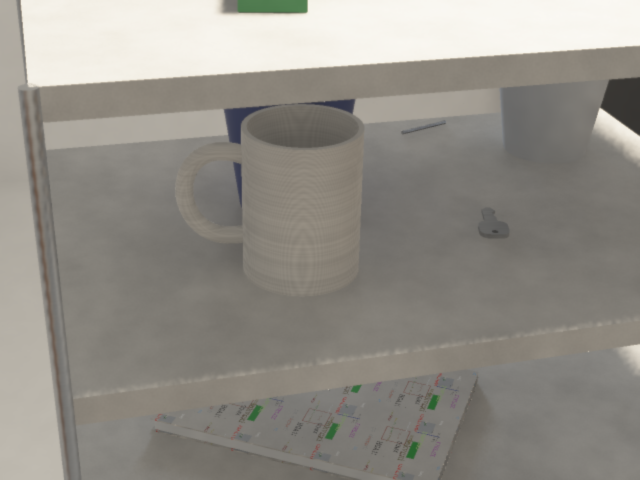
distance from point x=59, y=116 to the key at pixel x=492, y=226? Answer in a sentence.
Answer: The distance separating point x=59, y=116 and the key at pixel x=492, y=226 is roughly 31.1 cm.
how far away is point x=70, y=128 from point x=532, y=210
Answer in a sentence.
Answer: Measured point to point, point x=532, y=210 and point x=70, y=128 are 351.8 cm apart.
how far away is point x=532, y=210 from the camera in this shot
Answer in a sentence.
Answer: Point x=532, y=210 has a depth from the camera of 68.4 cm.
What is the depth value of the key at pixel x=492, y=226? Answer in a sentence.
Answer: The distance from the camera to the key at pixel x=492, y=226 comes out to 65.7 cm.
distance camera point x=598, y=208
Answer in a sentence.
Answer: Looking through the camera, point x=598, y=208 is about 68.9 cm away.
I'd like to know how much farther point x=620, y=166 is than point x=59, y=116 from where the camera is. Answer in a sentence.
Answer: Measured from the camera, point x=620, y=166 sits behind point x=59, y=116 by 31.6 cm.
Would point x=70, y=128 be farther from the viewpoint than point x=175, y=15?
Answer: yes
